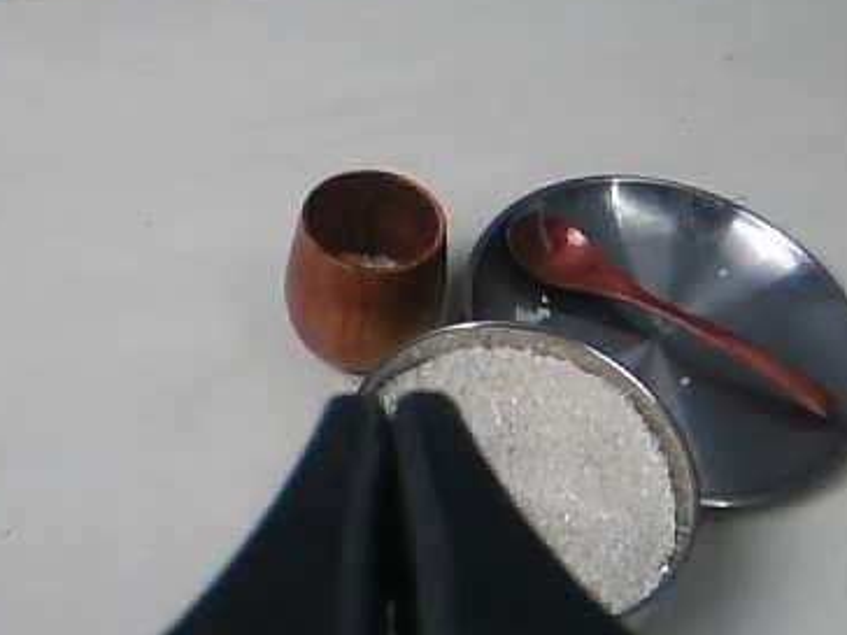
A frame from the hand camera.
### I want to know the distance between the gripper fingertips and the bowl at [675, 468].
It's 0.364 m.

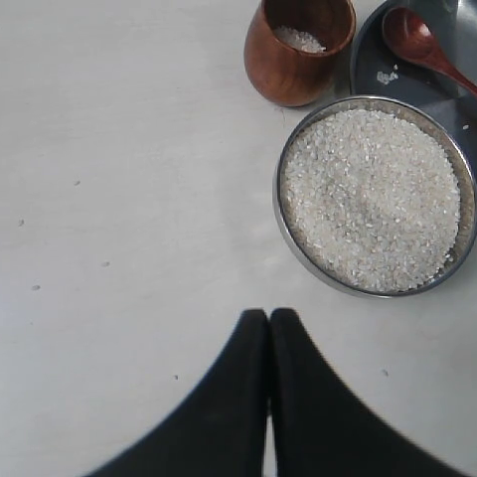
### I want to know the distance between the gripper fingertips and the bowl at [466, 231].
It's 0.245 m.

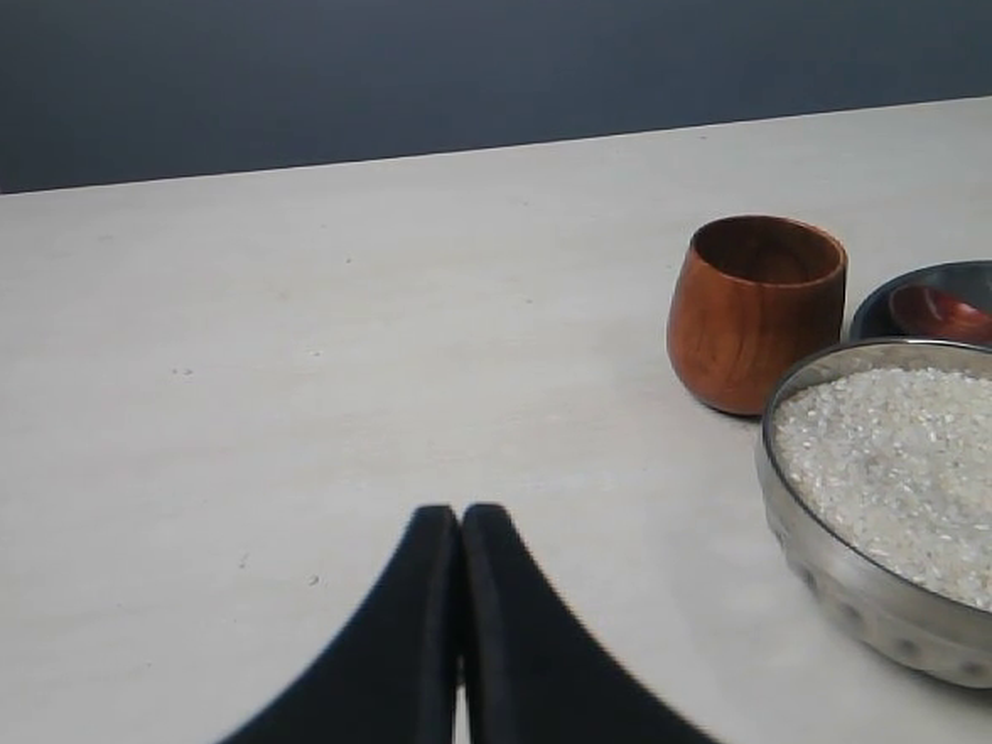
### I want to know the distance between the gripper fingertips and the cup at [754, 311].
It's 0.270 m.

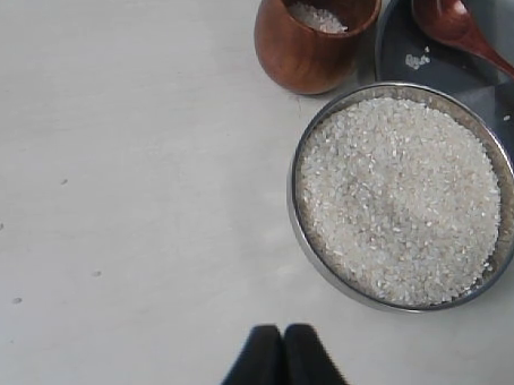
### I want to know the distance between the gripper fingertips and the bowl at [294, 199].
It's 0.189 m.

